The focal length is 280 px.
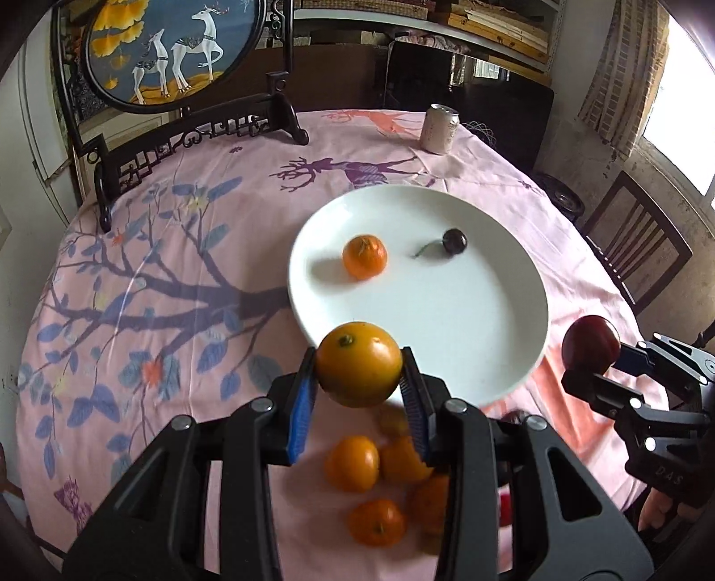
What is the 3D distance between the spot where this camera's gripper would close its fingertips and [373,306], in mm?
111

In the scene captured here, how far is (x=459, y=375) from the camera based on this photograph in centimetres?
20.6

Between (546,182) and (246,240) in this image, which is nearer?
(246,240)

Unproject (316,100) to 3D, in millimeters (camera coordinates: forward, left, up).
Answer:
(933, 166, 744)

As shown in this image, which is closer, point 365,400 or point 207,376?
point 365,400

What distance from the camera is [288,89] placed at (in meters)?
0.874

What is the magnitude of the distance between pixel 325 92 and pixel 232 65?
73.6 centimetres

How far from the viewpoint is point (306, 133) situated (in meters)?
0.429

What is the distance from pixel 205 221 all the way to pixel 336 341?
28.0cm

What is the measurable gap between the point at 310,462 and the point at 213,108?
49.8 centimetres

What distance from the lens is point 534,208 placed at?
1.239ft

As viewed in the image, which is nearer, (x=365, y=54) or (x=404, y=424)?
(x=404, y=424)

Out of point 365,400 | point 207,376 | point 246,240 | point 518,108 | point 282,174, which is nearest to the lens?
point 365,400

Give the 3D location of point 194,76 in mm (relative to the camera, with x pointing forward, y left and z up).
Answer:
(279, 255, 325)

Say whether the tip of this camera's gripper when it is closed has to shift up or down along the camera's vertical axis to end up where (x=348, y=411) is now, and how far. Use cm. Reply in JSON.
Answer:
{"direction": "down", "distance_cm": 6.0}

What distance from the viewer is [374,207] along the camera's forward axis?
0.300 metres

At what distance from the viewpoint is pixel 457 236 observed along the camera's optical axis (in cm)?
27.3

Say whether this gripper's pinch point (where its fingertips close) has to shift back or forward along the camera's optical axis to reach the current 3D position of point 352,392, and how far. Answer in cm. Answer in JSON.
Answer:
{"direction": "back", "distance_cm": 3.4}

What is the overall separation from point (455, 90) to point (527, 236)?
241.5 cm

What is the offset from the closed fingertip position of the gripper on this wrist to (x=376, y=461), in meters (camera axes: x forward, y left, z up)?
(0.017, -0.013, -0.078)

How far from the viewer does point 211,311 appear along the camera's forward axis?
225 millimetres

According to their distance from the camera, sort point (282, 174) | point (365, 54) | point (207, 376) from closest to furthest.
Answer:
point (207, 376) < point (282, 174) < point (365, 54)

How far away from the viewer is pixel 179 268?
0.251 metres

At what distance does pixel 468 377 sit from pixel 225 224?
299 mm

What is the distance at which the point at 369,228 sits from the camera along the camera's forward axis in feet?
0.960

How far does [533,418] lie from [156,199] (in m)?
0.468

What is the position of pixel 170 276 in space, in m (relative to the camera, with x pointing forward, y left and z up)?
(0.244, 0.200, 0.008)
